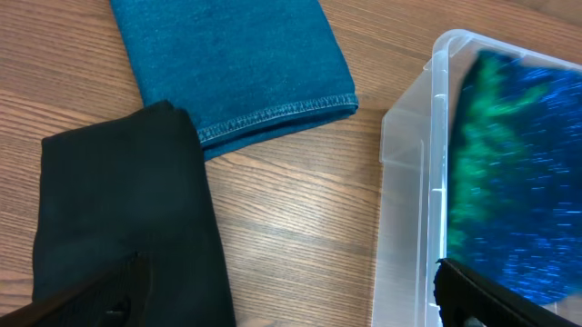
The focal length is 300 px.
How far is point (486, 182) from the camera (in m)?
0.305
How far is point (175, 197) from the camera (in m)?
0.252
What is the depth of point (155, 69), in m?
0.294
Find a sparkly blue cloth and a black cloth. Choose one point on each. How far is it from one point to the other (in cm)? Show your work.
Sparkly blue cloth: pixel (516, 230), depth ~ 30.3 cm
Black cloth: pixel (125, 203), depth ~ 24.6 cm
Offset across the image ~ 37.3 cm
Depth offset = 30.3 - 24.6 = 5.7 cm
Straight-line distance = sqrt(offset across the image**2 + depth offset**2) = sqrt(37.3**2 + 5.7**2) = 37.7 cm
